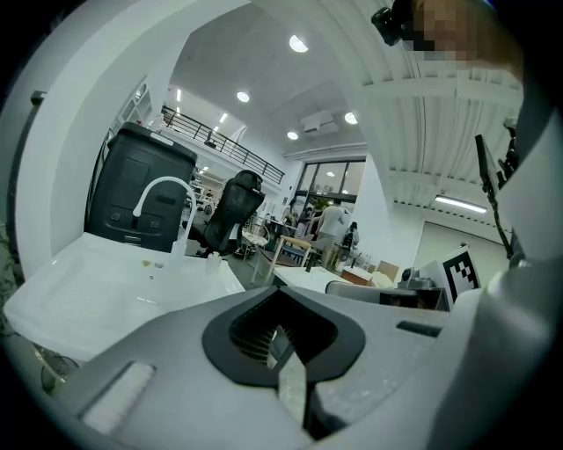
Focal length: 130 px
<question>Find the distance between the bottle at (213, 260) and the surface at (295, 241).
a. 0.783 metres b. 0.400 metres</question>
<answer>a</answer>
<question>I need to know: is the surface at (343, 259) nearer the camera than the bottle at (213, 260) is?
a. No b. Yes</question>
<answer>a</answer>
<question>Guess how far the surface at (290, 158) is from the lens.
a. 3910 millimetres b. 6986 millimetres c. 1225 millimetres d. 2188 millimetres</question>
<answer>b</answer>
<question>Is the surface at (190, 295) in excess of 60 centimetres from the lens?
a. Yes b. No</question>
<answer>b</answer>
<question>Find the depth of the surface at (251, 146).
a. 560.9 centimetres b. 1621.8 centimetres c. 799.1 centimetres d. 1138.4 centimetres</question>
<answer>a</answer>
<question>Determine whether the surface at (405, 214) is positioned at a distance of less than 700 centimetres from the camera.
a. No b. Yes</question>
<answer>b</answer>
